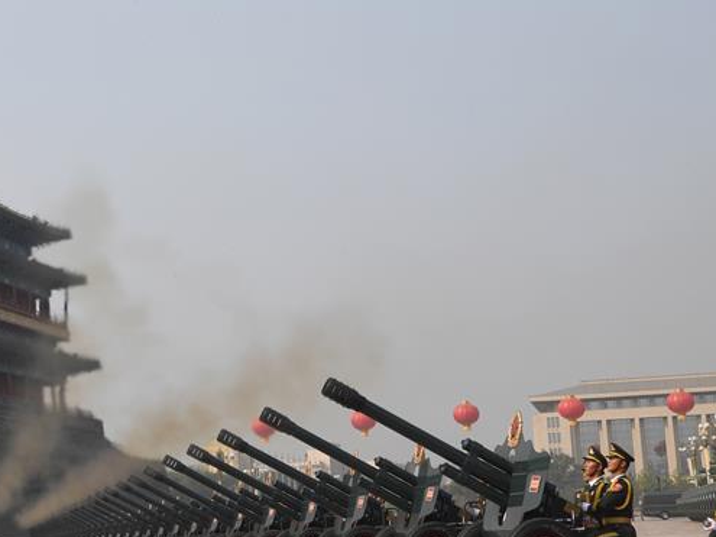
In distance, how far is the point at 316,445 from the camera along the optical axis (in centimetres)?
1854

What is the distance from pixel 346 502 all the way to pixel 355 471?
0.68 meters

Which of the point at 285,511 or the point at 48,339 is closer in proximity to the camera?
the point at 285,511

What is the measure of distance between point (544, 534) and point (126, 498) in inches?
913

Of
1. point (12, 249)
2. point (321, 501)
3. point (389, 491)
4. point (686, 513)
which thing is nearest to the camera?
point (389, 491)

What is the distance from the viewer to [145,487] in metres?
30.1

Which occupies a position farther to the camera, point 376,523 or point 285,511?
point 285,511

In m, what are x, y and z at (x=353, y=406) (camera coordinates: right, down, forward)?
(-0.05, 1.60, 14.71)

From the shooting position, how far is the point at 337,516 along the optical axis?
18957 mm

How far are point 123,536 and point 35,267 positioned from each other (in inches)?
1455

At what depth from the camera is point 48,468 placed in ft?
209

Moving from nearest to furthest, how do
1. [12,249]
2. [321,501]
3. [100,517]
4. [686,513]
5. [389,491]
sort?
[389,491] → [321,501] → [100,517] → [686,513] → [12,249]

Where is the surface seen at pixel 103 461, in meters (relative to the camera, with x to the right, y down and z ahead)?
(-13.40, 10.14, 65.51)

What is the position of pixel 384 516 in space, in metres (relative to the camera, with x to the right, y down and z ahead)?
(0.35, 3.40, 17.36)

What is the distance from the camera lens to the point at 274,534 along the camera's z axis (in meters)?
20.3

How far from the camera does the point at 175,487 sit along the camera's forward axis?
28.4 metres

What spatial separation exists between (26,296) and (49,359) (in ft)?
12.7

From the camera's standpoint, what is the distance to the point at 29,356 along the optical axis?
67.7 meters

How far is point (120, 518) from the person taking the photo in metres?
35.6

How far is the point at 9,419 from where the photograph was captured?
2377 inches

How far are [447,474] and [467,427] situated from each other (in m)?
24.1

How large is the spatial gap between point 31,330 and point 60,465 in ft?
25.6

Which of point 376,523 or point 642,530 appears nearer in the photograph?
point 376,523
